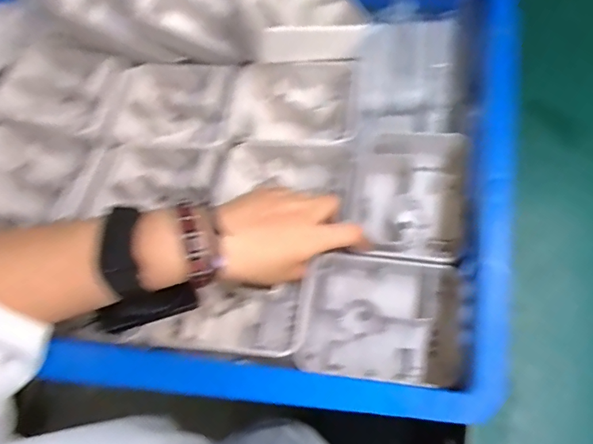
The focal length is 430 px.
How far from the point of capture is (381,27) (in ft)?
1.606

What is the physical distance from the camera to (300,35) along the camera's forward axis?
432mm

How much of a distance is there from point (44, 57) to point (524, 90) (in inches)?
23.02

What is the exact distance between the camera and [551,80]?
0.533 metres

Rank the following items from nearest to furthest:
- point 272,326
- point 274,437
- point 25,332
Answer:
point 25,332 < point 272,326 < point 274,437

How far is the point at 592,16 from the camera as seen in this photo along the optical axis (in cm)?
48.7

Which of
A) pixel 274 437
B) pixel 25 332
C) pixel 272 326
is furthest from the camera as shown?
pixel 274 437

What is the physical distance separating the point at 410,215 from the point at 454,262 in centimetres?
8.0

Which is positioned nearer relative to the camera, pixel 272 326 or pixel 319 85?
pixel 272 326

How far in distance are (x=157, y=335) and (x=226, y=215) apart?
5.64 inches

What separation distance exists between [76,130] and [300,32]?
0.831ft

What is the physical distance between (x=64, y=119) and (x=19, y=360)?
328 mm

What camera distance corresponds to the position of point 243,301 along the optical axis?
1.321 feet

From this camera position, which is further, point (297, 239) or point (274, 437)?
point (274, 437)

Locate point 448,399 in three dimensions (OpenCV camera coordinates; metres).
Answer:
(0.094, 0.109, 0.252)

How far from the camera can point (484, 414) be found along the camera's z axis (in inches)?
9.46

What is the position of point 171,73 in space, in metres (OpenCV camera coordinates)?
(-0.132, -0.164, 0.507)

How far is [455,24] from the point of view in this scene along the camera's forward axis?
475mm

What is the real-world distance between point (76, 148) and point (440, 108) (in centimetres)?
40.0

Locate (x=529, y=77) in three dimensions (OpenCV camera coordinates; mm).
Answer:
(312, -195, 537)

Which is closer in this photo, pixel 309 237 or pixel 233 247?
pixel 233 247

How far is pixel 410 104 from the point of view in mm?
470

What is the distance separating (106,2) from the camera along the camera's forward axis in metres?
0.516
